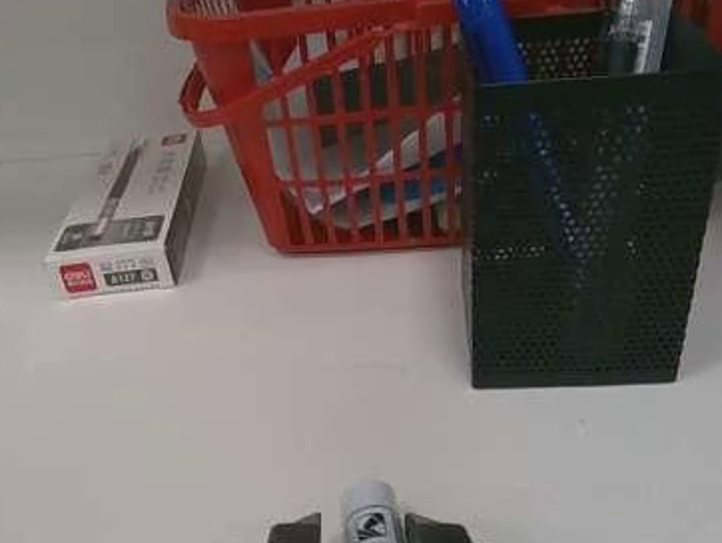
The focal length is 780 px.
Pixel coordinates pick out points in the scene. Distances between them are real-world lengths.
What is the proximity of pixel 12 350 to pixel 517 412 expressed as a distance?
21.5cm

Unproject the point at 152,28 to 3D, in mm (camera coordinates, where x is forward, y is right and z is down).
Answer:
(483, -126, -145)

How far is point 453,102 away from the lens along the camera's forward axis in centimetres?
32.2

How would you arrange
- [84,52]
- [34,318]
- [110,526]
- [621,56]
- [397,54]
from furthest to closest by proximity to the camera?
[84,52]
[34,318]
[397,54]
[621,56]
[110,526]

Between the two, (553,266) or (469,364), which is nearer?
(553,266)

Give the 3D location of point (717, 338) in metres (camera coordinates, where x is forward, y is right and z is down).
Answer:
(0.296, 0.133, 0.025)

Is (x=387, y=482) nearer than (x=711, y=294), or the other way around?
(x=387, y=482)

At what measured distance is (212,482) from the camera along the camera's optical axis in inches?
9.93

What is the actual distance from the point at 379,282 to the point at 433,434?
0.102 meters

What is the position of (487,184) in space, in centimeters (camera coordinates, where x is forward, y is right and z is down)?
(24.2, 3.8, -2.6)

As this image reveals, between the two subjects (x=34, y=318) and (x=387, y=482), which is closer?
(x=387, y=482)

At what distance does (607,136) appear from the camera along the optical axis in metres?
0.232

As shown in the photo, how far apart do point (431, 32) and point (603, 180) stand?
0.333 feet

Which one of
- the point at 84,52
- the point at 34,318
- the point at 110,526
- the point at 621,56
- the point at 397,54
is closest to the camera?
the point at 110,526

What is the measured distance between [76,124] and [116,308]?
20.9 cm

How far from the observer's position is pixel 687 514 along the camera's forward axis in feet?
0.735

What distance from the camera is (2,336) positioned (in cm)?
34.2

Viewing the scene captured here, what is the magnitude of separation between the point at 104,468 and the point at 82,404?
41 millimetres

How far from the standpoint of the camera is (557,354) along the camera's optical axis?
272 mm

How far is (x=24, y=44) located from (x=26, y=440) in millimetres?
302

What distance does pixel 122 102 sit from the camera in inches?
19.90

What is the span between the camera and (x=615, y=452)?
249 millimetres

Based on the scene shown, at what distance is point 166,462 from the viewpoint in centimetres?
26.2
